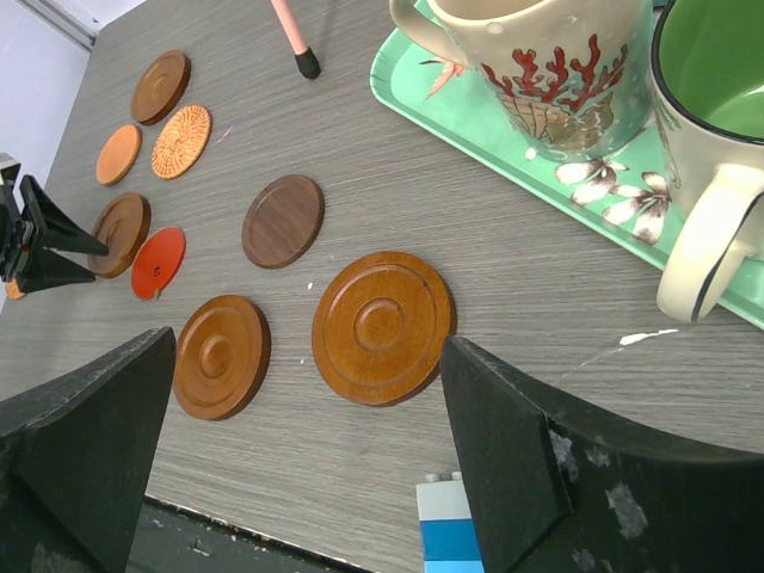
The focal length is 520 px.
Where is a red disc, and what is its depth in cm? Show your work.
Pixel: (160, 253)
Opposite edges: (140, 297), (175, 227)
Apparent size = sqrt((175 - 140)^2 + (297 - 227)^2) = 78 px
True size: about 8.5 cm
Depth = focal length * true size / apparent size = 520 * 8.5 / 78 = 56.7 cm
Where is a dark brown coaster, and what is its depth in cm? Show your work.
Pixel: (283, 220)
Opposite edges: (255, 263), (311, 179)
Apparent size = sqrt((311 - 255)^2 + (263 - 179)^2) = 101 px
True size: about 8.8 cm
Depth = focal length * true size / apparent size = 520 * 8.8 / 101 = 45.3 cm
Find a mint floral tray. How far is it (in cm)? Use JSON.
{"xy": [610, 191], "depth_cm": 30.1}
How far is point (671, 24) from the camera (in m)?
0.205
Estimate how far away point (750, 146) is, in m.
0.175
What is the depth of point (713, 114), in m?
0.261
